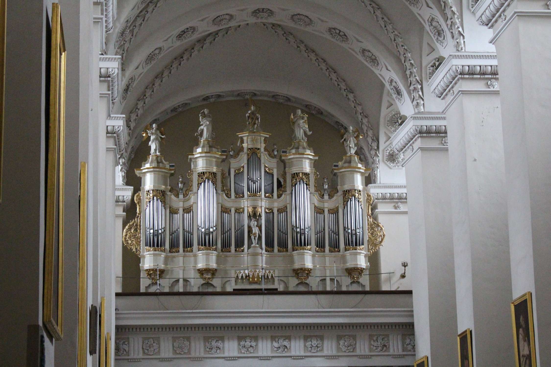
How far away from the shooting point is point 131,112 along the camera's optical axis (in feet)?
98.7

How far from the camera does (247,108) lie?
3294 centimetres

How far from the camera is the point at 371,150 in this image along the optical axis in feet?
103

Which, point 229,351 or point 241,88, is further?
point 241,88

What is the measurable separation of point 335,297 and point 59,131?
1889 centimetres

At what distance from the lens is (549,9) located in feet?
51.9

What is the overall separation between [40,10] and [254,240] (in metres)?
21.6

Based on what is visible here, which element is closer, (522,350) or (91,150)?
(91,150)

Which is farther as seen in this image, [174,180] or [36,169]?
[174,180]

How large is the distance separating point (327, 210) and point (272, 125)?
480 cm

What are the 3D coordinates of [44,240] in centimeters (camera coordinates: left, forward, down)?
(105, 631, 26)

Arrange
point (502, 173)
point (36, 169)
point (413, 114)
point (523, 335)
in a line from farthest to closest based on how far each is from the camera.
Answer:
1. point (413, 114)
2. point (502, 173)
3. point (523, 335)
4. point (36, 169)

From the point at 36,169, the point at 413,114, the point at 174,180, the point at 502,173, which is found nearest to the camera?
the point at 36,169

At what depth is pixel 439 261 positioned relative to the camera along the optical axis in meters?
23.3

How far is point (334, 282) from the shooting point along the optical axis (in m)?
28.0

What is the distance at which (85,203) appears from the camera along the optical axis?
10381 mm

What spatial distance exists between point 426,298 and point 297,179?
6219mm

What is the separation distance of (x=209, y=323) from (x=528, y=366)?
1027 cm

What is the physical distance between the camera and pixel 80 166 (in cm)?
987

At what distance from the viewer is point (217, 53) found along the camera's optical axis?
3093cm

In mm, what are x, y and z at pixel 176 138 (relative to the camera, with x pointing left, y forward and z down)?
(2321, 32466, -1059)

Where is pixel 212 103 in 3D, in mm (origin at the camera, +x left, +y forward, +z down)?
(1502, 32993, -1904)

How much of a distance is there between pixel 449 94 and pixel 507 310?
3.64 metres
